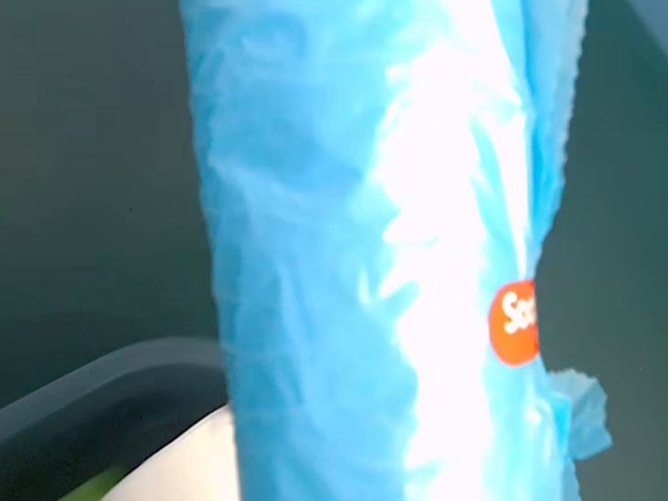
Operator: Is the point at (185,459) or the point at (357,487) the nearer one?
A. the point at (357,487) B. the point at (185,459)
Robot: A. the point at (357,487)
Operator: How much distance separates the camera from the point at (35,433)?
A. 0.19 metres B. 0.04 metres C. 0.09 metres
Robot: A. 0.19 metres
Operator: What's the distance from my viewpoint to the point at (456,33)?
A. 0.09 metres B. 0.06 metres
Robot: B. 0.06 metres
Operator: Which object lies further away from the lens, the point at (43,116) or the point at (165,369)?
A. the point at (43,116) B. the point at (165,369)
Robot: A. the point at (43,116)
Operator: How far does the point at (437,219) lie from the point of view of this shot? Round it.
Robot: 0.06 metres
